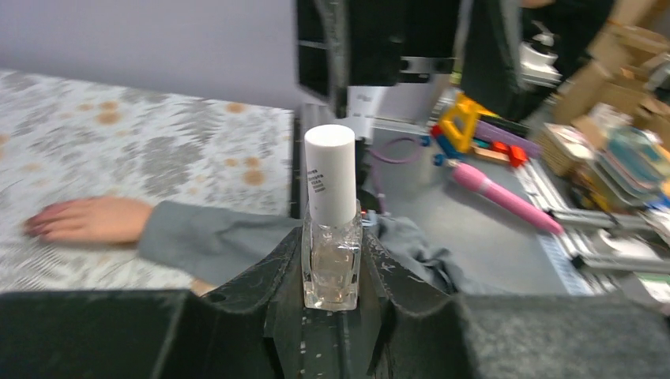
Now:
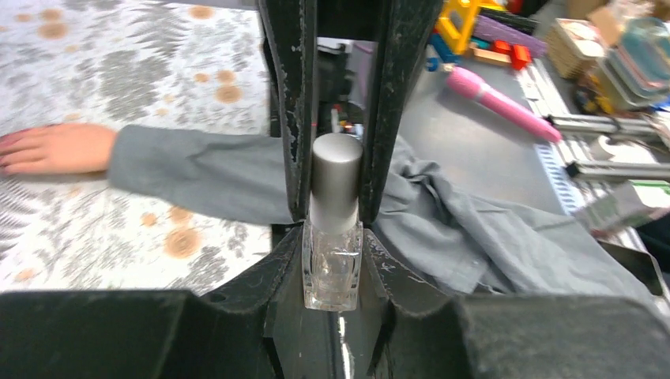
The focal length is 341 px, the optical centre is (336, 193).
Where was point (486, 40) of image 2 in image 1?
[485, 141]
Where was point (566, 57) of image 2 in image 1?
[558, 157]
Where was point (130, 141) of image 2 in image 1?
[164, 215]
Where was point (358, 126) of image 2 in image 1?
[371, 212]
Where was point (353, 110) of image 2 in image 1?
[367, 198]
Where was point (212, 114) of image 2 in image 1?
[237, 194]
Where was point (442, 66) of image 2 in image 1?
[447, 161]
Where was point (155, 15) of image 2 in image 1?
[195, 108]
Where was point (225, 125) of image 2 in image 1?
[249, 205]
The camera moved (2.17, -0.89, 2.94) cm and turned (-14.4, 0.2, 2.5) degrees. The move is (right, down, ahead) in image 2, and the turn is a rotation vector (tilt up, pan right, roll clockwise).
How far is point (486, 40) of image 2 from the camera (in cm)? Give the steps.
Match in image 1: (485, 141)
Lens distortion: small
Without the rotation = (485, 141) rotated by (14.4, -0.2, -2.5) degrees = (490, 41)
Disparity in x = 490 − 486 = 4 px, too small to triangulate
Estimated depth ≈ 73.4 cm
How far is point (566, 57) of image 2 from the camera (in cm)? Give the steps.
Match in image 1: (558, 157)
Lens distortion: small
Without the rotation = (558, 157) rotated by (14.4, -0.2, -2.5) degrees = (567, 56)
Disparity in x = 567 − 566 = 1 px, too small to triangulate
Estimated depth ≈ 217.8 cm
